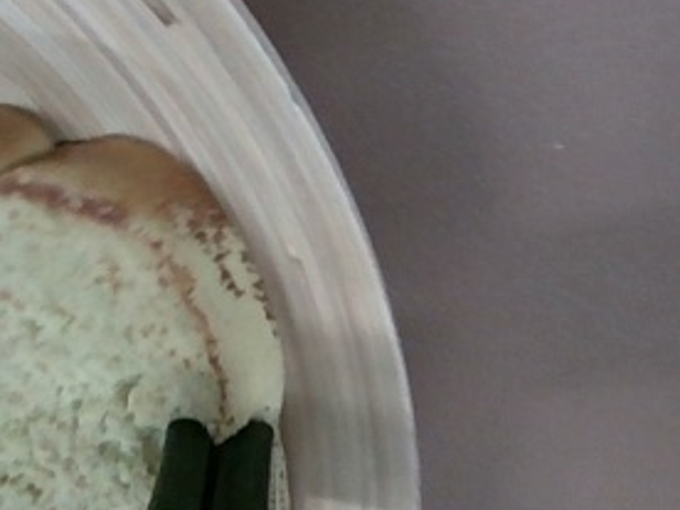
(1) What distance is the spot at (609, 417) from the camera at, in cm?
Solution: 21.4 centimetres
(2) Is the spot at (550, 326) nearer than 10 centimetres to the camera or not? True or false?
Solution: False
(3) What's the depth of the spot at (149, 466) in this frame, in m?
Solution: 0.163 metres
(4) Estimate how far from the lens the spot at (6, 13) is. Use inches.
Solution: 5.8 inches
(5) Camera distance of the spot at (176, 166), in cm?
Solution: 15.3 centimetres
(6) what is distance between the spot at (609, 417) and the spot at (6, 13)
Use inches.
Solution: 5.8 inches
